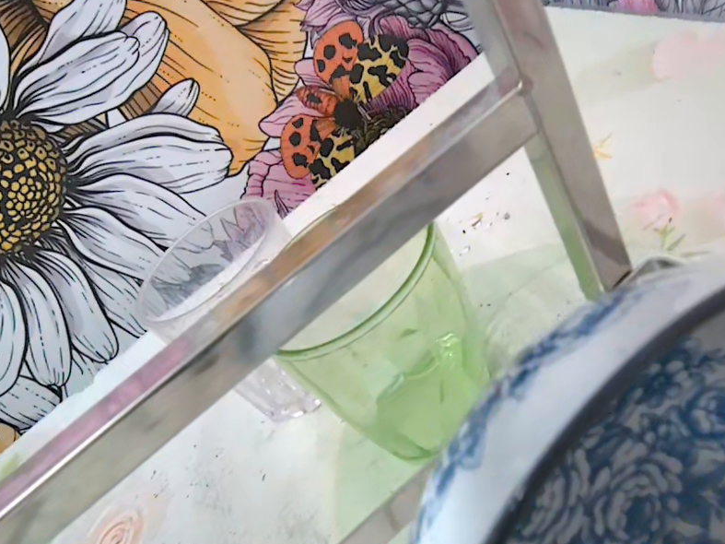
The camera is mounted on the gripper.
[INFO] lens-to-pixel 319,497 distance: 295 millimetres.
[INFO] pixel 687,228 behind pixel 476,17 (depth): 145 millimetres.
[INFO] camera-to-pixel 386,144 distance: 511 millimetres.
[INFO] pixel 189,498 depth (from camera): 346 millimetres.
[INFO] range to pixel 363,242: 138 millimetres.
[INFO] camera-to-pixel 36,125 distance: 496 millimetres.
